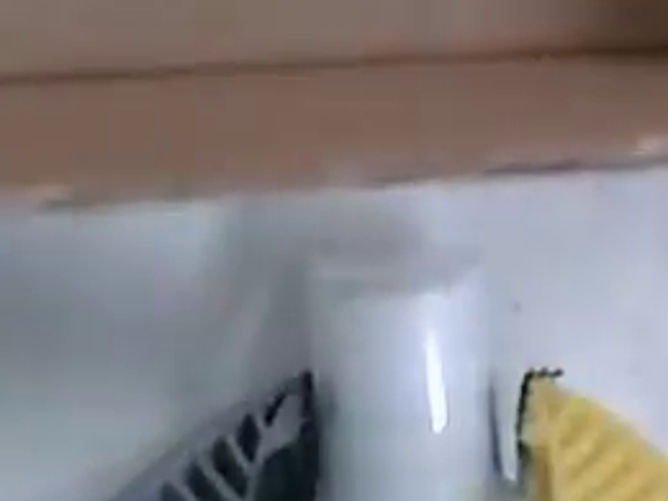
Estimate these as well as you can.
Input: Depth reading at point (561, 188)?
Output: About 5.7 inches from the camera.
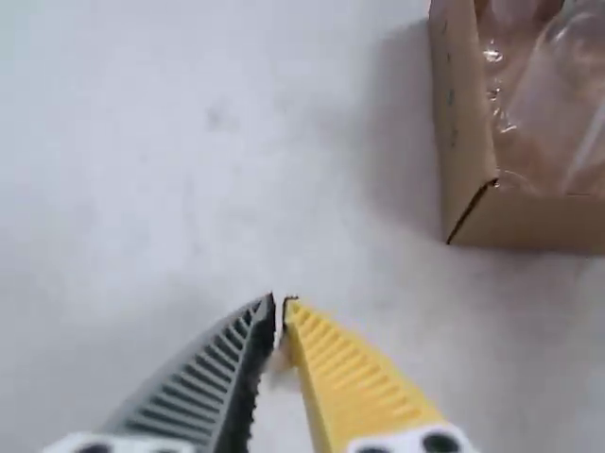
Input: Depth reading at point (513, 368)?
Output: About 6.3 inches from the camera.
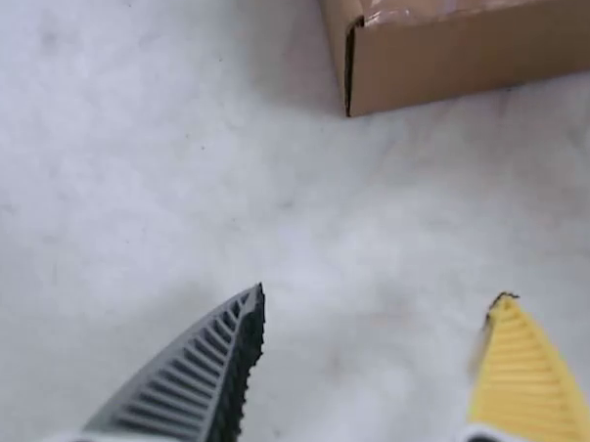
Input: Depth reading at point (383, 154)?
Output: About 6.3 inches from the camera.
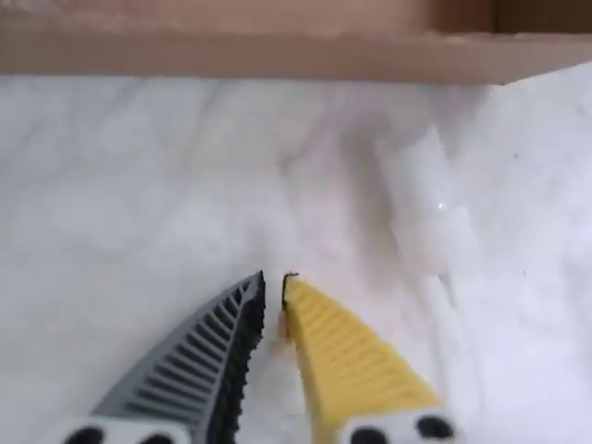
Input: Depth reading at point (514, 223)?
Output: About 6.8 inches from the camera.
